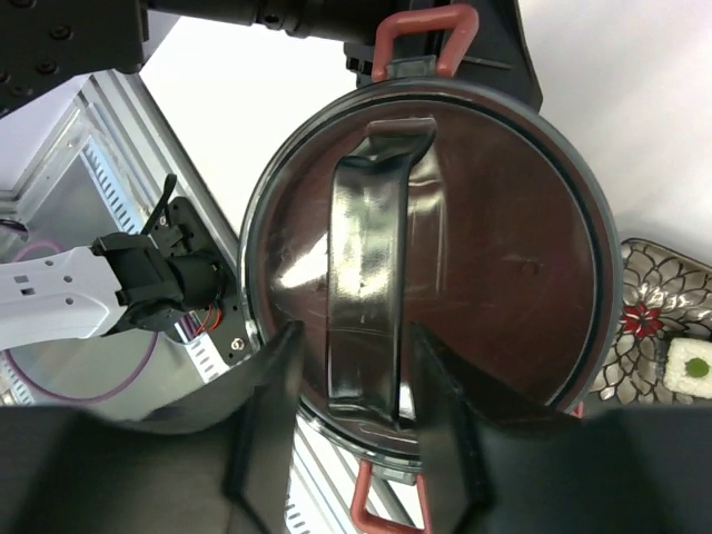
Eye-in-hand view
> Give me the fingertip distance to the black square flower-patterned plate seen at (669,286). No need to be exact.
roughly 29 cm
